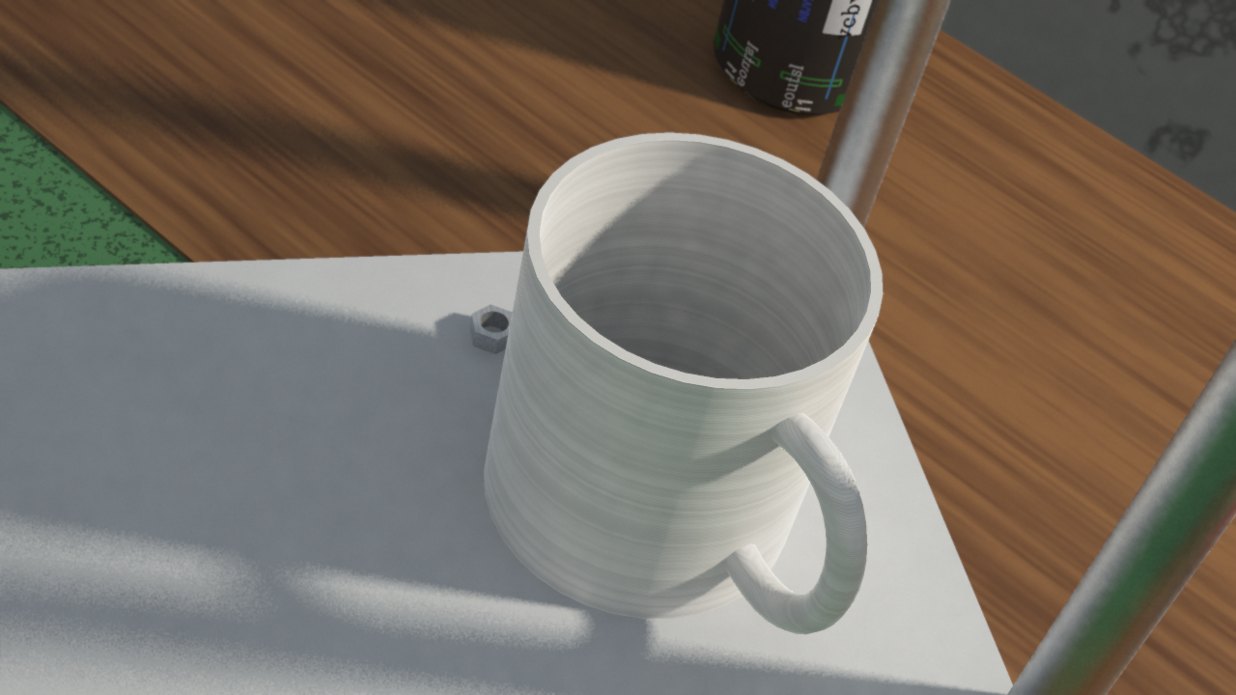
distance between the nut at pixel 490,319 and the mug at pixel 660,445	12.8 centimetres
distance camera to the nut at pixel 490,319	52.0 centimetres
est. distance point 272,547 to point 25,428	7.8 centimetres
